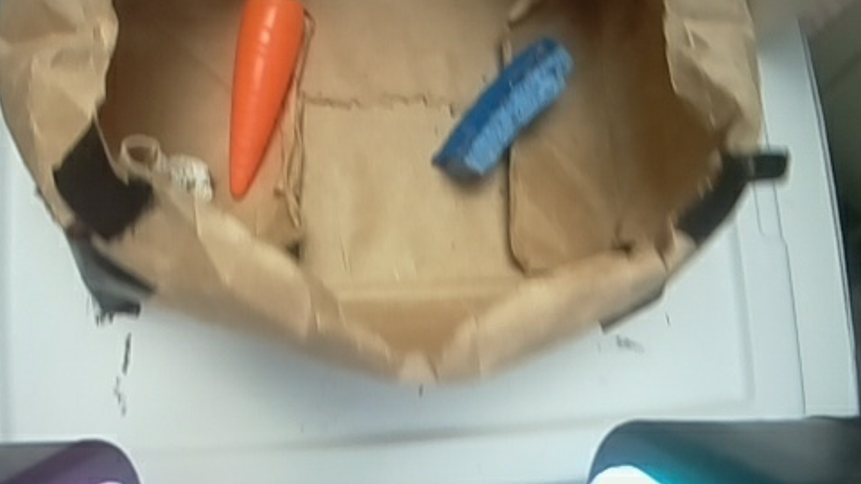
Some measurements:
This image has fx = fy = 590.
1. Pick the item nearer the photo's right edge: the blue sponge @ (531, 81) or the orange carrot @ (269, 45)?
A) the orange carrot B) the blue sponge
B) the blue sponge
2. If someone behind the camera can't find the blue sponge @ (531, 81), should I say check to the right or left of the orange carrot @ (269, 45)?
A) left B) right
B) right
